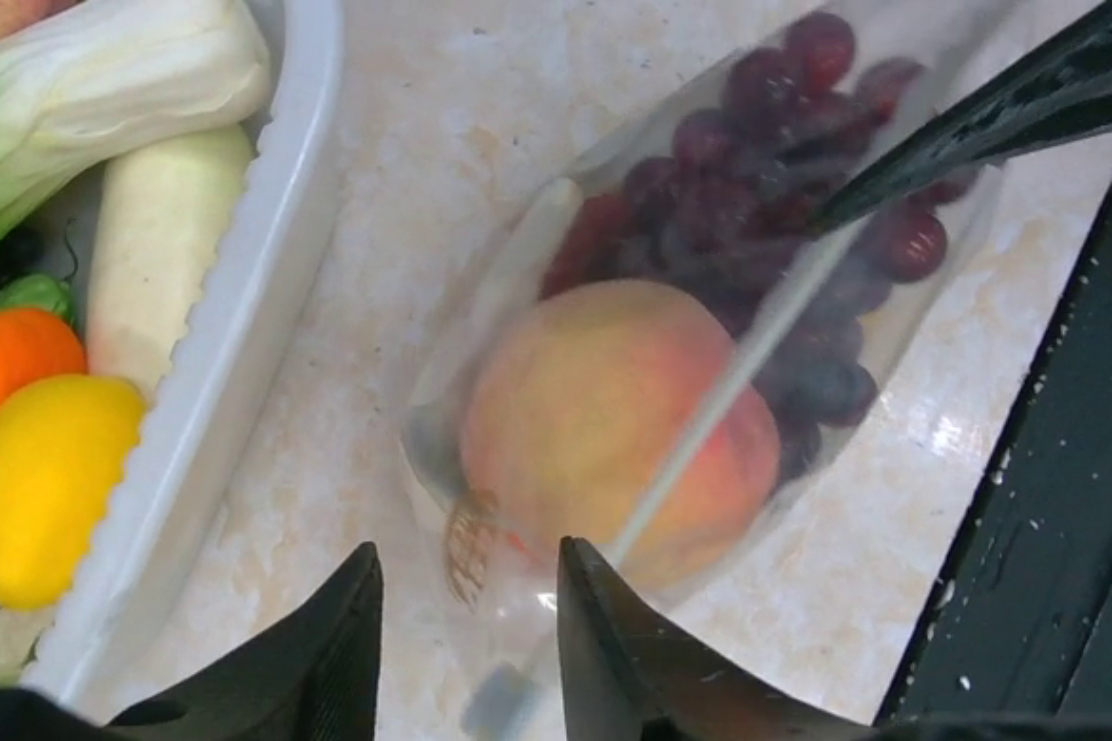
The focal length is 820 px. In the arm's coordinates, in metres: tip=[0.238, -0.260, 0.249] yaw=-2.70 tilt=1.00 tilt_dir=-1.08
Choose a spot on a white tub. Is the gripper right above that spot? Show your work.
White tub: at (116, 605)
Going straight down, the gripper lands at: (514, 558)
Offset right in the picture ~ -0.111 m
Offset up in the picture ~ -0.014 m
Picture right, in the arm's axes = (cos(yaw), sin(yaw)) = (cos(-2.70), sin(-2.70)) = (-0.904, -0.427)
Picture up, in the arm's axes = (-sin(yaw), cos(yaw)) = (0.427, -0.904)
Move = offset right * picture right + offset up * picture up = -0.111 * (-0.904, -0.427) + (-0.014) * (0.427, -0.904) = (0.094, 0.060) m
Goal = tip + move = (0.238, -0.260) + (0.094, 0.060) = (0.332, -0.200) m
Length of the move = sqrt(0.094**2 + 0.060**2) = 0.112 m
Lined up (within 0.02 m)? 0.112 >= 0.02, so no
